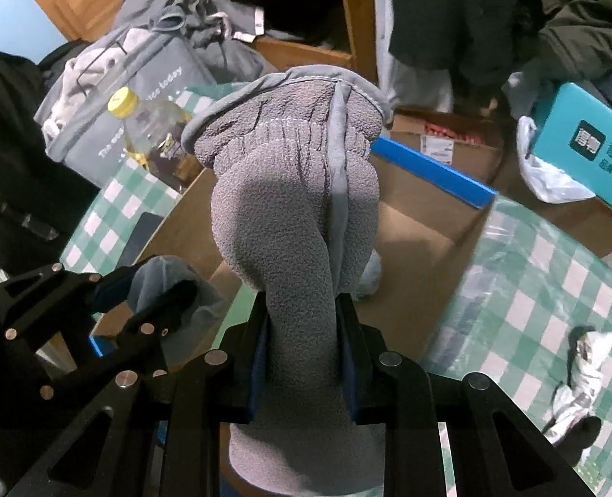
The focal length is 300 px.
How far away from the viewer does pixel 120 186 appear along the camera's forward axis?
435mm

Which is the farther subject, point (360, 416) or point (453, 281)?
point (453, 281)

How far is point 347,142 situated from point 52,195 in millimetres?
735

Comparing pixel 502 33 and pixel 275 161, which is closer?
pixel 275 161

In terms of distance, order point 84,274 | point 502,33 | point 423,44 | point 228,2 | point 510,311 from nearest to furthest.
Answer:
point 84,274 → point 510,311 → point 502,33 → point 423,44 → point 228,2

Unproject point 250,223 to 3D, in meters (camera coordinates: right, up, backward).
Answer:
(-0.019, 0.009, -0.102)

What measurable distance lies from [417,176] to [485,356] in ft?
0.615

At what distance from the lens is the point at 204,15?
0.637 meters

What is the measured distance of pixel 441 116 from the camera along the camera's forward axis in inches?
25.27

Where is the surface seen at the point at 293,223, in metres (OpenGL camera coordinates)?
(-0.004, 0.008, -0.101)

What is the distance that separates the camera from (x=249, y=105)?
0.107 metres

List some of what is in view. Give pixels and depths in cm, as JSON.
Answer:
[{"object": "fleece glove", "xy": [290, 206], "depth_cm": 10.2}]

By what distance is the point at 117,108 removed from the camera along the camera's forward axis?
0.722 feet

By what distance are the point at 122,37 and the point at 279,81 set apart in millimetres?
592

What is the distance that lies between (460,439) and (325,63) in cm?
83.9

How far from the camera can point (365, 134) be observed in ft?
0.398

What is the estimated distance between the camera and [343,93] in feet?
0.365

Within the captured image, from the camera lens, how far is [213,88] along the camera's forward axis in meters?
0.486
